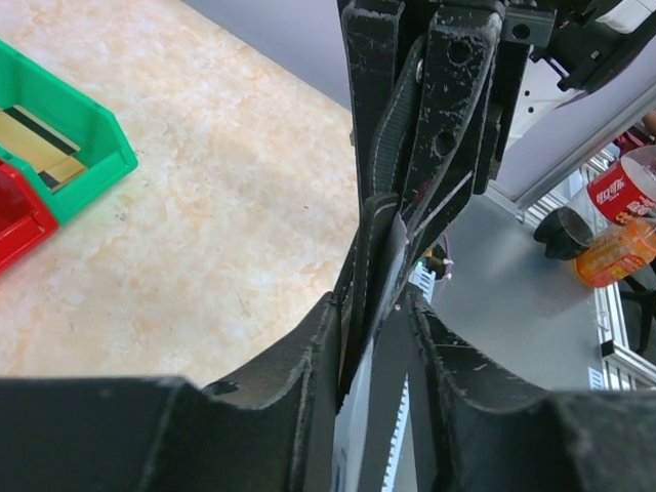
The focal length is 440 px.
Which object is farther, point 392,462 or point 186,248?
point 186,248

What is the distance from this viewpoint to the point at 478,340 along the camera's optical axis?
0.667 m

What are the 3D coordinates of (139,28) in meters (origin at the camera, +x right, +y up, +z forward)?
(-0.294, 0.342, 0.724)

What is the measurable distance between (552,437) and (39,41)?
767 mm

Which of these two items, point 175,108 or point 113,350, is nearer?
point 113,350

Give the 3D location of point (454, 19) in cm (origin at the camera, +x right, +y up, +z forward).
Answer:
(4.1, 7.4, 14.0)

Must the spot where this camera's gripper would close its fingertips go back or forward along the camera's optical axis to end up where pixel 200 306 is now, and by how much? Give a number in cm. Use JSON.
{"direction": "forward", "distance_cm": 36.9}

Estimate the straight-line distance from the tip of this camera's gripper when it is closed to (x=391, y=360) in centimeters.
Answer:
45.5

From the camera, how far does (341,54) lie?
2.762 ft

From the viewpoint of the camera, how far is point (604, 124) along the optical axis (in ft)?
2.508

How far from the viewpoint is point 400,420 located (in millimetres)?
537

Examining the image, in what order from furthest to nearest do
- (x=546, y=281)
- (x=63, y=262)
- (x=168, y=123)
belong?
(x=546, y=281) > (x=168, y=123) > (x=63, y=262)

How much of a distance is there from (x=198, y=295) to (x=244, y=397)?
475mm

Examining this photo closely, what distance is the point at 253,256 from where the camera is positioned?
1.917 feet

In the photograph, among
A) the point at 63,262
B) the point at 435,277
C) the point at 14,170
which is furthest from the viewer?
the point at 435,277

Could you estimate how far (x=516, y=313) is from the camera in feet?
2.428

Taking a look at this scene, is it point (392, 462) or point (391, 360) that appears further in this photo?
point (391, 360)

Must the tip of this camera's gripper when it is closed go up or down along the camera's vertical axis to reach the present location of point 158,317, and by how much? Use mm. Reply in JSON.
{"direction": "down", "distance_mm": 57}

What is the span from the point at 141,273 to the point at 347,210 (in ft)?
1.046

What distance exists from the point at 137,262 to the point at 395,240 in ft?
1.473

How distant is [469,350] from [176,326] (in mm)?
450

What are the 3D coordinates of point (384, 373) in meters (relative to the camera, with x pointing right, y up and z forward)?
(0.074, -0.164, 0.562)

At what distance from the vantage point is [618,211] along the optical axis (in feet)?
2.421

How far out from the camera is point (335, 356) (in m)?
0.121

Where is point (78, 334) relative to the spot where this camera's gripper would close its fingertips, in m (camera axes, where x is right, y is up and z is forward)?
(-0.255, -0.066, 0.303)

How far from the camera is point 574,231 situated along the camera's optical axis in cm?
82.9

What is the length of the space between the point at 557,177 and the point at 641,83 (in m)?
0.224
